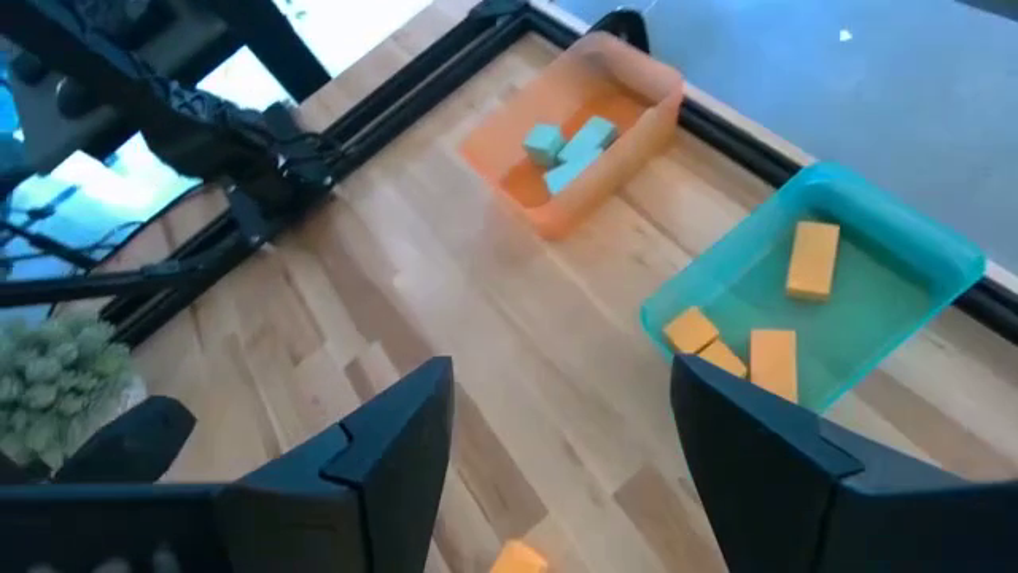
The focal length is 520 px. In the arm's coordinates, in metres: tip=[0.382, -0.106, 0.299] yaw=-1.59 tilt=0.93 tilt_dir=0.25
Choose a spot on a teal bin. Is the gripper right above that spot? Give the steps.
Teal bin: pixel (939, 247)
Spot straight below the gripper: (679, 521)
Error right in the image ≈ 0.192 m
Error up in the image ≈ 0.155 m
Image right, in the arm's axes = (cos(yaw), sin(yaw)) = (cos(-1.59), sin(-1.59)) = (-0.019, -1.000)
Image up, in the arm's axes = (-sin(yaw), cos(yaw)) = (1.000, -0.019)
Move = error right × image right + error up × image up = 0.192 × (-0.019, -1.000) + 0.155 × (1.000, -0.019) = (0.151, -0.195) m
Goal = tip + move = (0.382, -0.106) + (0.151, -0.195) = (0.533, -0.301) m
Distance to move = √(0.151² + (-0.195)²) = 0.247 m
Lined up (within 0.02 m)? 0.247 ≥ 0.02, so no
